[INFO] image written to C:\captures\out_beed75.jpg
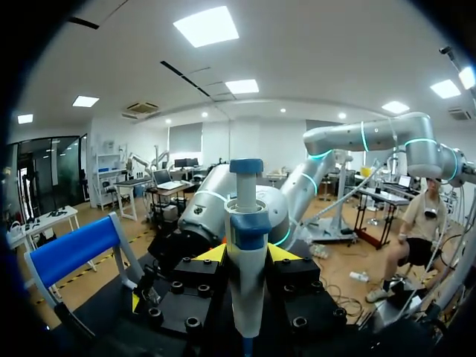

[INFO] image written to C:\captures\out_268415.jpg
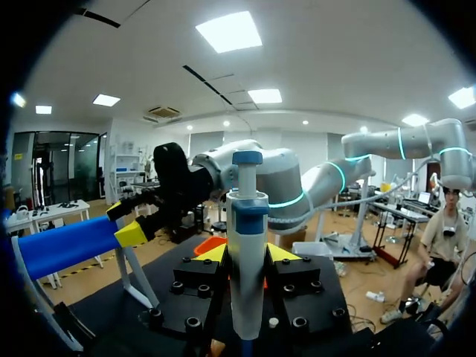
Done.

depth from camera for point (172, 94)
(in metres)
2.56 m
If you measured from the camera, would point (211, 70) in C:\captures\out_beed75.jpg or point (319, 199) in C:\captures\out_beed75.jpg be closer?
point (211, 70) in C:\captures\out_beed75.jpg
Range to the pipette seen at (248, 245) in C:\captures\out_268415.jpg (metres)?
0.09 m
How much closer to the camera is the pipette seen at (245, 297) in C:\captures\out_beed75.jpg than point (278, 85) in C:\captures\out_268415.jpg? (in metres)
2.24 m
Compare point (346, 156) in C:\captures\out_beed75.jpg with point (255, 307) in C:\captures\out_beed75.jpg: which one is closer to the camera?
point (255, 307) in C:\captures\out_beed75.jpg
